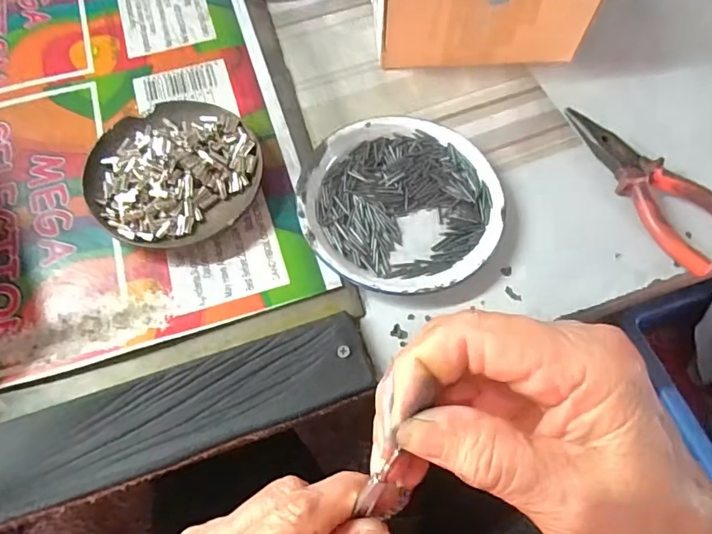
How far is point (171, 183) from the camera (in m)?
0.329
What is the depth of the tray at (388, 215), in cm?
34.2
